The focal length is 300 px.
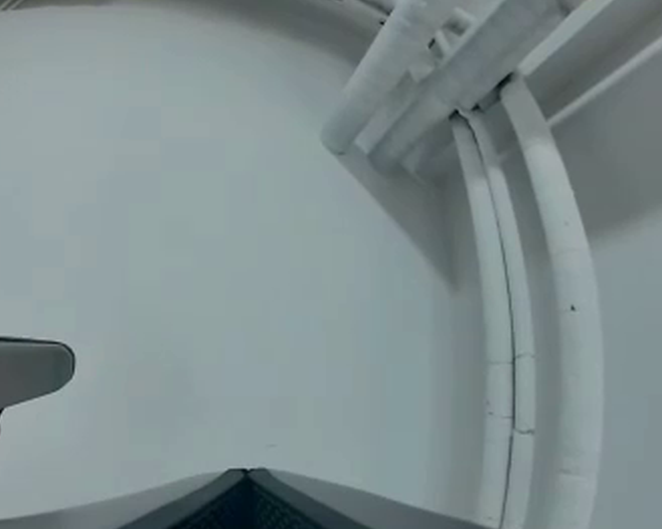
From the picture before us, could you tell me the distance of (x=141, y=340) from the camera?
22.51 inches

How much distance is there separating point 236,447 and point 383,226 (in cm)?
78.9

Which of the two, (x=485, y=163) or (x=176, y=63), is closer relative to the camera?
(x=485, y=163)

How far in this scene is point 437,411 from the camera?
872mm

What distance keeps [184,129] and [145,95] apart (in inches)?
7.70

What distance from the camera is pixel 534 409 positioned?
541 mm

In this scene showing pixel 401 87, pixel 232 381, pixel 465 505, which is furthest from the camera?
pixel 401 87

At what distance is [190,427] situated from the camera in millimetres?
554

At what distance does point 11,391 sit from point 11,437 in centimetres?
65.8

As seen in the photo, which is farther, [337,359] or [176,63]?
[176,63]

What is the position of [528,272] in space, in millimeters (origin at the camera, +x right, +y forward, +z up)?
(457, 685, -4)

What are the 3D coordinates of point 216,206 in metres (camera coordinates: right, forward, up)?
(-0.298, 0.780, 0.164)

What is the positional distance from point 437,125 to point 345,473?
104.4 cm

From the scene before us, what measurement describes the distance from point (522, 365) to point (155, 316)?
0.804m

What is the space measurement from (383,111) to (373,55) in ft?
0.756

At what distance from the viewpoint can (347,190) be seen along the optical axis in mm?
1012

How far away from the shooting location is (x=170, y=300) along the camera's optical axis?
2.086 feet

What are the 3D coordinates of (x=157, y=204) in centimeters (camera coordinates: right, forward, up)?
(-43.2, 70.6, 17.2)

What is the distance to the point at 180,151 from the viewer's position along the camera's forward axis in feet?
2.596

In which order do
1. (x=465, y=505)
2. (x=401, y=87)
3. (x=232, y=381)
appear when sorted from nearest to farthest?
(x=232, y=381) → (x=465, y=505) → (x=401, y=87)

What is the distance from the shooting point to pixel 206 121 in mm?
871

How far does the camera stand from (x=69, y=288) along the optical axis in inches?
20.87
